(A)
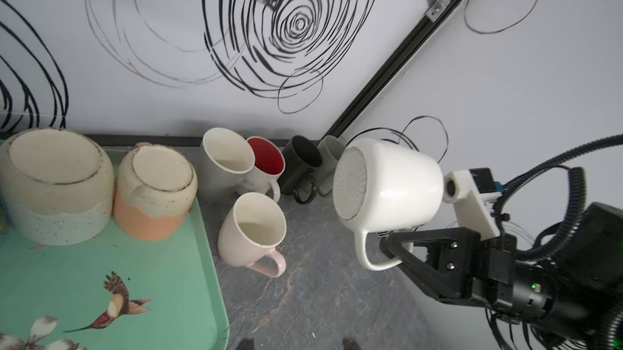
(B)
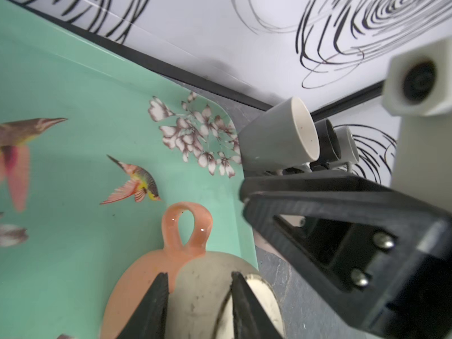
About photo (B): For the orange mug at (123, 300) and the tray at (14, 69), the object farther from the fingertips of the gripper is the tray.
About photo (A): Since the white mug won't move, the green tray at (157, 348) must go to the right in the image to meet it.
